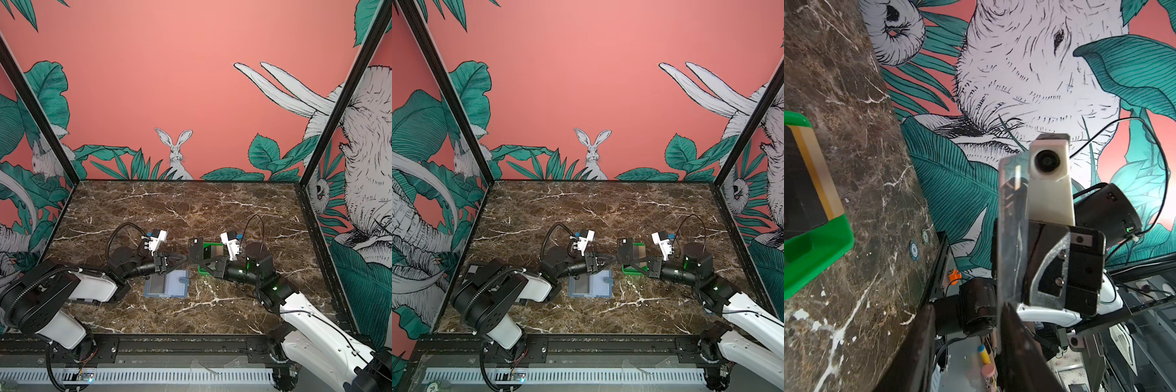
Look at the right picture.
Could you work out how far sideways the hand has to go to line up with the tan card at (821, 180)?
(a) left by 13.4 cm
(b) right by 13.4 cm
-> (a) left by 13.4 cm
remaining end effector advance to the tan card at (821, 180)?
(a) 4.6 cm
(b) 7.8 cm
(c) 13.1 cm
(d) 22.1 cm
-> (c) 13.1 cm
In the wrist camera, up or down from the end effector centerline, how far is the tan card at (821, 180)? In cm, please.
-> up by 0.1 cm
